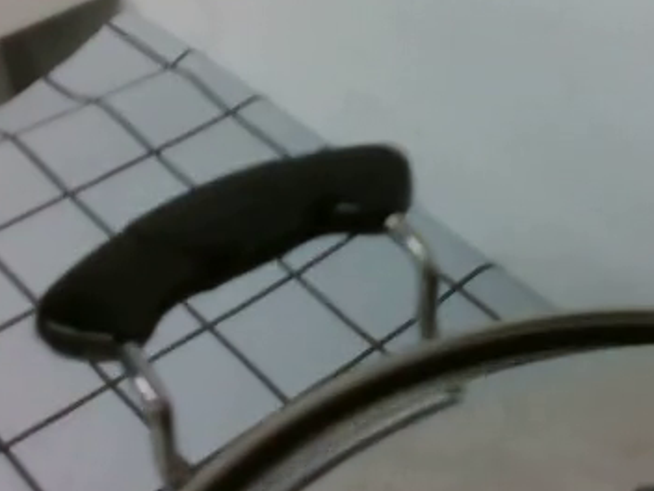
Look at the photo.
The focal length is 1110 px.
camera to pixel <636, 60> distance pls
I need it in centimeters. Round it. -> 33 centimeters
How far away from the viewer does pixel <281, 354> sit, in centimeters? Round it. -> 40 centimeters
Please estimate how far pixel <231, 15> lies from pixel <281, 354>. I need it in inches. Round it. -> 7 inches
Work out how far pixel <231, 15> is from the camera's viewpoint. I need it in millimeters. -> 510 millimeters
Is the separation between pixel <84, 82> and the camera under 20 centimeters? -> nope
